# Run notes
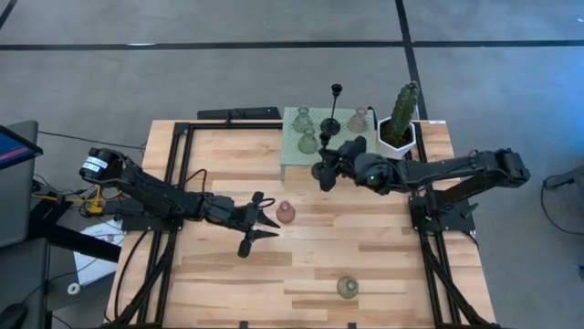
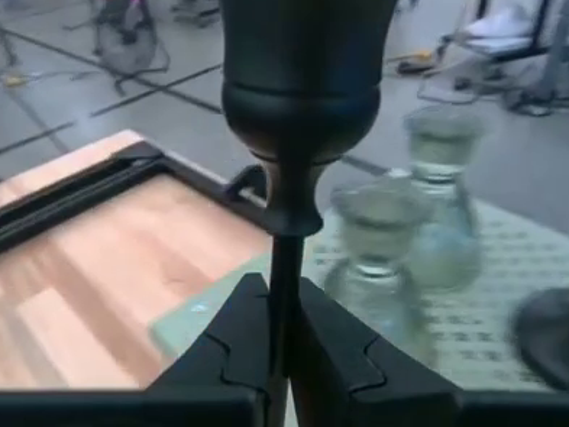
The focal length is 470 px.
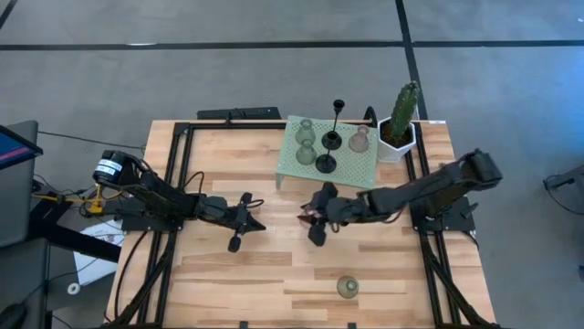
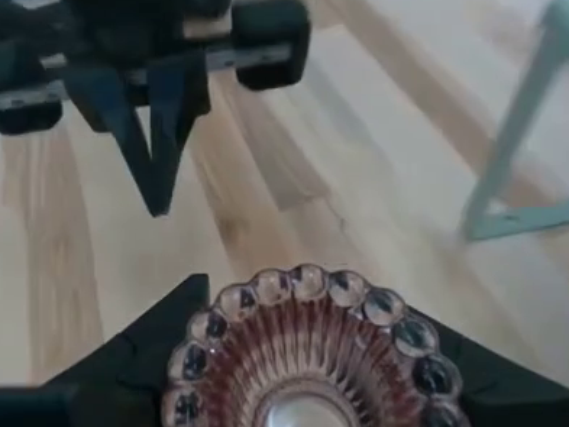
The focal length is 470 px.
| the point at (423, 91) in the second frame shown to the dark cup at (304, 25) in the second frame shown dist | 3.1 m |
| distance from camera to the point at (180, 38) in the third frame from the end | 4.3 m |
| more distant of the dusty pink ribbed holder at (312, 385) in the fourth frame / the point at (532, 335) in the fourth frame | the point at (532, 335) in the fourth frame |
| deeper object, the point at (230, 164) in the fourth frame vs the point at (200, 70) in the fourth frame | the point at (230, 164) in the fourth frame |
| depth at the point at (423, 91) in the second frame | 2.9 m |
